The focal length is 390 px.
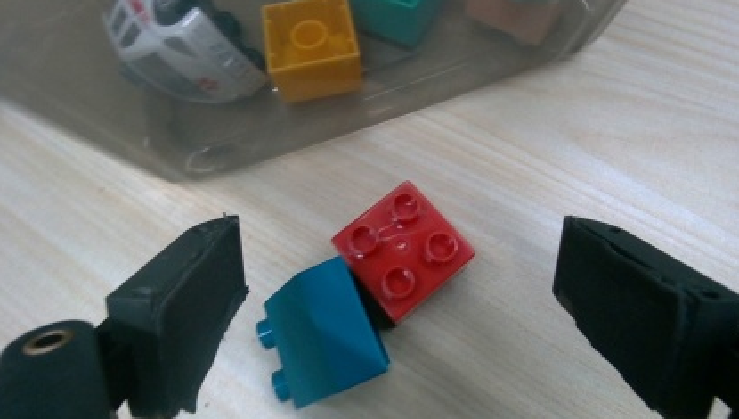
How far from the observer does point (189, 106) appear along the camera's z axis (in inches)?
5.83

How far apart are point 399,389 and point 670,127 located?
5.34 inches

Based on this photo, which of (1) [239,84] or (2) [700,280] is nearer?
(2) [700,280]

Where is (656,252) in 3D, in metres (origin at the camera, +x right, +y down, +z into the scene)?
(0.055, 0.008, 0.074)

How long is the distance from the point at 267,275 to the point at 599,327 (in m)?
0.101

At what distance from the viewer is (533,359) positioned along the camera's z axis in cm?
12.0

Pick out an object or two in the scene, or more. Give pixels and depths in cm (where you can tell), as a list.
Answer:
- blue brick [323,341]: 9.7 cm
- red brick [403,246]: 11.6 cm
- clear bin [257,136]

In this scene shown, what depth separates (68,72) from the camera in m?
0.178

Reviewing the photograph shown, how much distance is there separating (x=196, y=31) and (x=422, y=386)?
130 mm

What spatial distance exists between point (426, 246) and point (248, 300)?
0.066 m

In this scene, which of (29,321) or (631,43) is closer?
(29,321)

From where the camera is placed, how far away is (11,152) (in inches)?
6.47

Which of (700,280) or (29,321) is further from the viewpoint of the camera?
(29,321)

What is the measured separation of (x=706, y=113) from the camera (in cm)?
14.4

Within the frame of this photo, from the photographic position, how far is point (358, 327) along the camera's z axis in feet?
0.319

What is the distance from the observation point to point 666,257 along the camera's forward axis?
7.2cm

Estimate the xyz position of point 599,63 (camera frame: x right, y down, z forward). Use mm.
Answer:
(92, -59, 155)

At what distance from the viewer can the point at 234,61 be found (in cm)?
12.9
